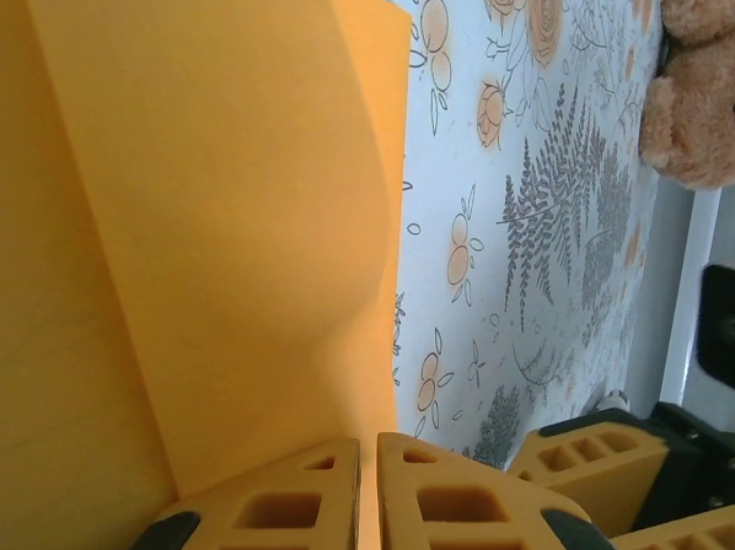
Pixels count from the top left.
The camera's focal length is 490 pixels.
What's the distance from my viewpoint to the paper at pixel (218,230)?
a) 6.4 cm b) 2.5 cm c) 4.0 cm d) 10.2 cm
a
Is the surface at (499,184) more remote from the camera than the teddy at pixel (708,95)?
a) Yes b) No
b
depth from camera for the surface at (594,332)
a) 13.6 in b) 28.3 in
a
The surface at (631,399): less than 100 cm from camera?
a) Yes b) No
a
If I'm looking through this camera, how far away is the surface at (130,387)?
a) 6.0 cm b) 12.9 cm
a
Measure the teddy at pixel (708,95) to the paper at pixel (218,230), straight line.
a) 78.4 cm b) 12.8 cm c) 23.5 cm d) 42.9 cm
d
